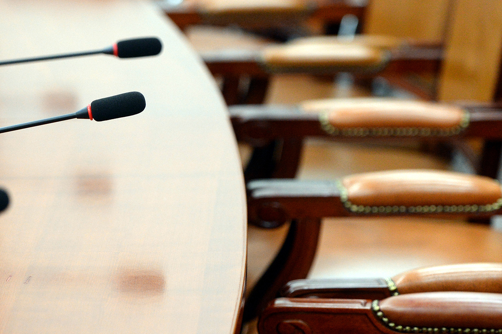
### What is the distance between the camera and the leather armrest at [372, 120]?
About 1.76 m

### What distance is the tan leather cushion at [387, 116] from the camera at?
About 1.76 m

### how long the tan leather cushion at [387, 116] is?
About 0.25 m

